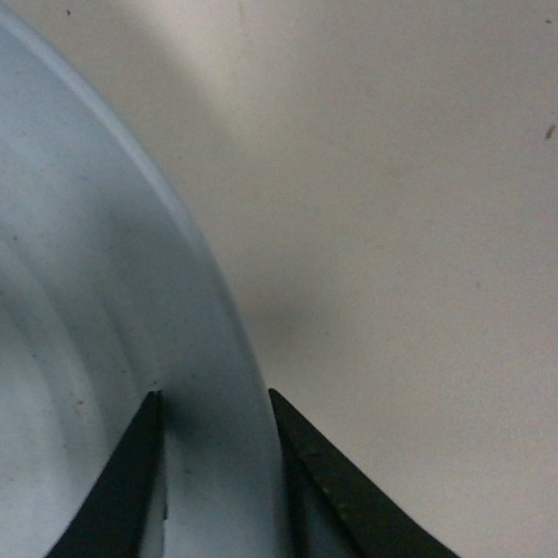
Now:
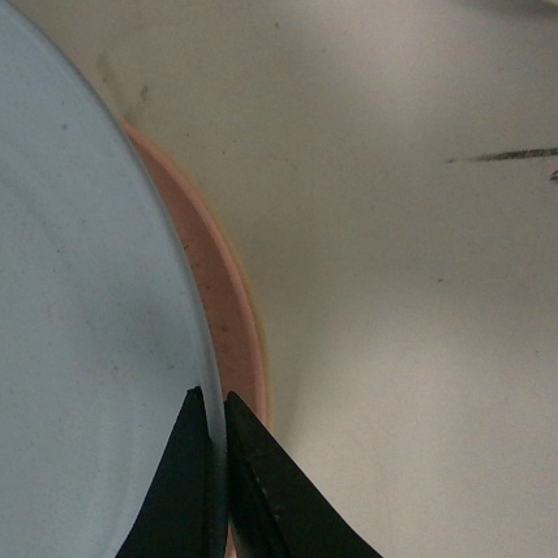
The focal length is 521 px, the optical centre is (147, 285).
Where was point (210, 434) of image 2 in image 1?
on the gripper
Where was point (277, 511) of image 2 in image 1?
on the gripper
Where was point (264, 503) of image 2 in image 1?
on the gripper
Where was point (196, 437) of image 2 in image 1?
on the gripper
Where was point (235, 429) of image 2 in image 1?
on the gripper
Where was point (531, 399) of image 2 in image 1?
out of view
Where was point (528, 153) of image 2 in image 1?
out of view
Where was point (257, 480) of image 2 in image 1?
on the gripper
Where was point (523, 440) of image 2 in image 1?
out of view
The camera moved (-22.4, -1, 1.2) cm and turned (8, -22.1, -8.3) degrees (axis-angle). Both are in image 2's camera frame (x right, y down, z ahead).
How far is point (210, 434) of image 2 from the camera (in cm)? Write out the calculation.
In image 1: it moves with the camera, so can't triangulate
Depth ~ 8.8 cm
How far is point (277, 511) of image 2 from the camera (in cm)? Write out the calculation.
In image 1: it moves with the camera, so can't triangulate
Depth ~ 7.0 cm
